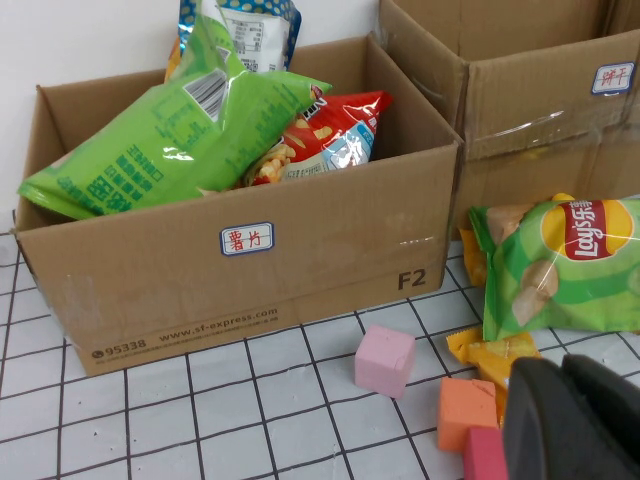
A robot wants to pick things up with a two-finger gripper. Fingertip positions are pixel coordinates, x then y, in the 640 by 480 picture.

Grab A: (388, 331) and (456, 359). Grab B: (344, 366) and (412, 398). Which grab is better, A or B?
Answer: B

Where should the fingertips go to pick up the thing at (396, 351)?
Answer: [[326, 378], [438, 353]]

